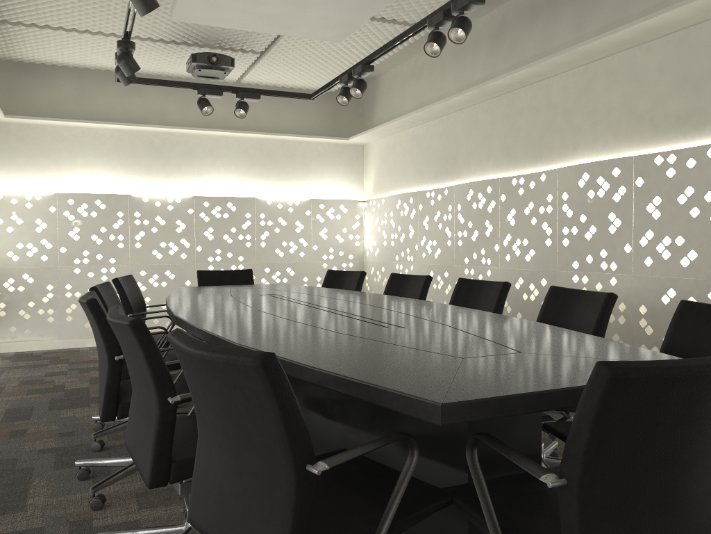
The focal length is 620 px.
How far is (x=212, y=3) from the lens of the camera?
3.10 meters

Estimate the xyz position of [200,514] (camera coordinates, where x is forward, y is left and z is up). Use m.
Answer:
(1.35, 0.34, -0.54)

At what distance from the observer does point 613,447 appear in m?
1.00

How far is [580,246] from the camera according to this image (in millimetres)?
3751

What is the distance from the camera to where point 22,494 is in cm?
234

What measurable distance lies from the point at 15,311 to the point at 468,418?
5.28 meters

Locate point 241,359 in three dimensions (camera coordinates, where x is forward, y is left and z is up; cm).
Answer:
(108, 20, -16)

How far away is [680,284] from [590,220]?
72 cm

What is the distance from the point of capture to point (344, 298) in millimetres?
3204

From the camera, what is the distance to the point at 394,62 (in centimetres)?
589

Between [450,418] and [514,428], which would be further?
[514,428]

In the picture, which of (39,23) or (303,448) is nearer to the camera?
(303,448)

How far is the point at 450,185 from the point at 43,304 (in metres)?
3.70

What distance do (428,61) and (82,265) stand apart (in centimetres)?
360

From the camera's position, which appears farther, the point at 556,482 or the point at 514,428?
the point at 514,428

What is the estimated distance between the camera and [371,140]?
6484mm

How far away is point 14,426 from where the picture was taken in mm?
3214

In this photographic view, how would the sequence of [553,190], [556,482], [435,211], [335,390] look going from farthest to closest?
[435,211], [553,190], [335,390], [556,482]

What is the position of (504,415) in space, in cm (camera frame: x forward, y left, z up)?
(115, -28, -28)

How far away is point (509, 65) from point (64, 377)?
3901mm

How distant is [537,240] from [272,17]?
7.11 ft

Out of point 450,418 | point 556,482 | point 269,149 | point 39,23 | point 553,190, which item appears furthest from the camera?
point 269,149

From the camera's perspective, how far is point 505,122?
177 inches
